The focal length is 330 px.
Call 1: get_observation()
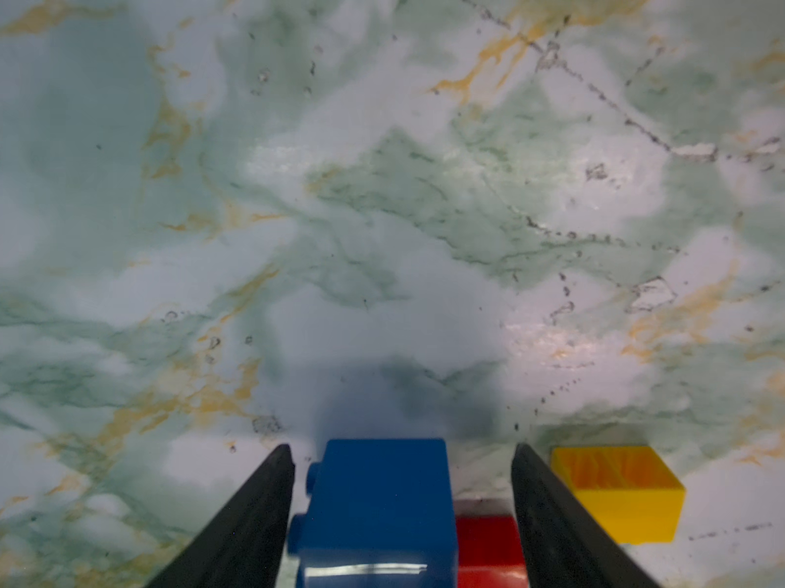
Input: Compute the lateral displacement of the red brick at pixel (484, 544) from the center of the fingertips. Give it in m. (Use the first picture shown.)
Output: right: 0.029 m
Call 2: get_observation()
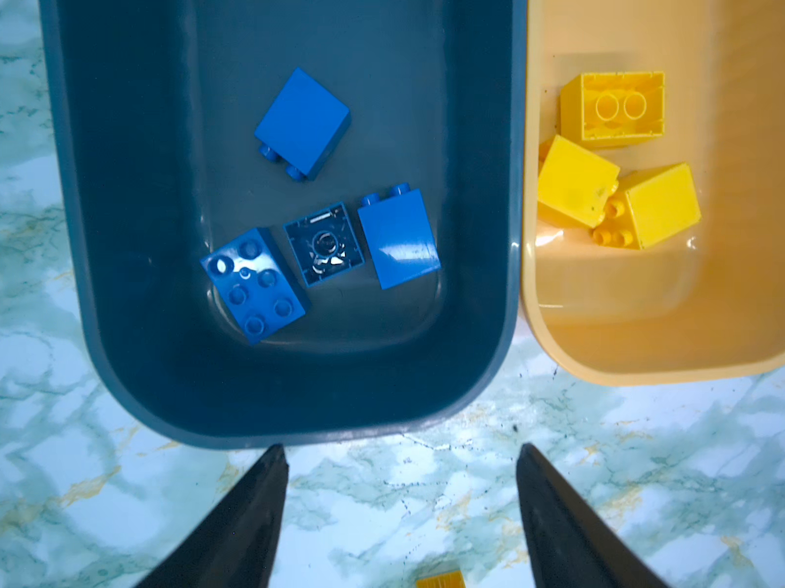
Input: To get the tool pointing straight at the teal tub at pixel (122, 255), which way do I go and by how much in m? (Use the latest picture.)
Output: left: 0.108 m, up: 0.035 m
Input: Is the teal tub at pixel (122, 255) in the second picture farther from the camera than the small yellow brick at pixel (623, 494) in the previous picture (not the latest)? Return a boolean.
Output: true
